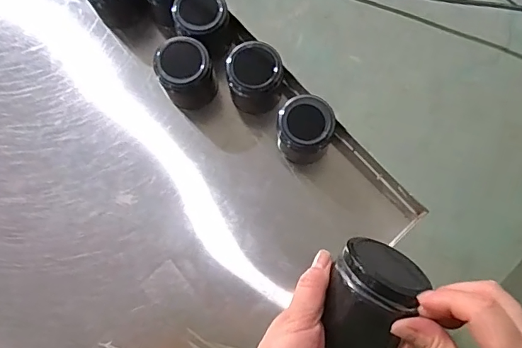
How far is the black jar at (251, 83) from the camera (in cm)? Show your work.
Edge pixels: (254, 41), (254, 116)
True size ≈ 9.4 cm
Apparent size = 116 - 41 = 75 px
Focal length ≈ 470 px
Distance = focal length * true size / apparent size = 470 * 9.4 / 75 = 58.9 cm
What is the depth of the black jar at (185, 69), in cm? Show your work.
Edge pixels: (185, 36), (185, 111)
True size ≈ 9.3 cm
Apparent size = 111 - 36 = 75 px
Distance = focal length * true size / apparent size = 470 * 9.3 / 75 = 58.3 cm
